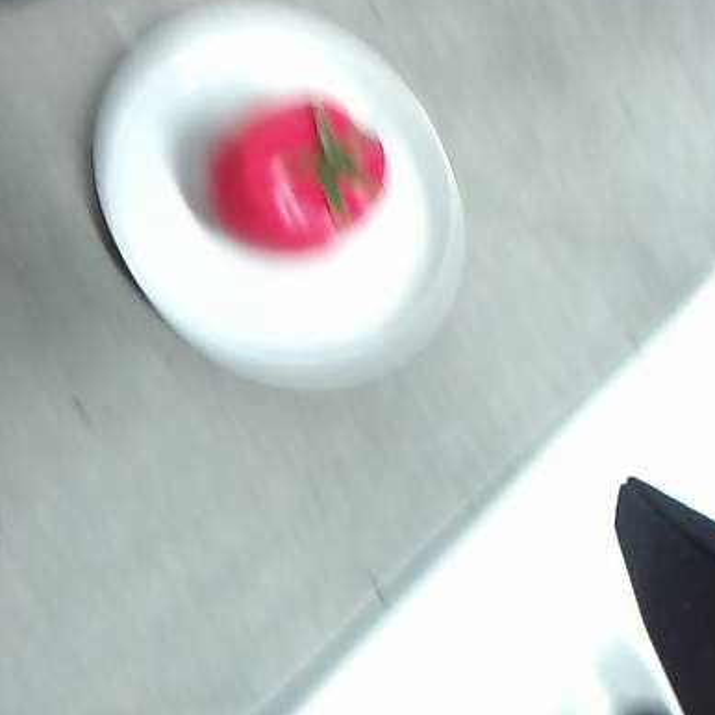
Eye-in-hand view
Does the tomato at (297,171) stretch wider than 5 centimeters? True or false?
true
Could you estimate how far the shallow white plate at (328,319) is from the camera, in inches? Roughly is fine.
Close to 16 inches.
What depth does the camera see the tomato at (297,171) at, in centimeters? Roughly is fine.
36 centimeters from the camera.
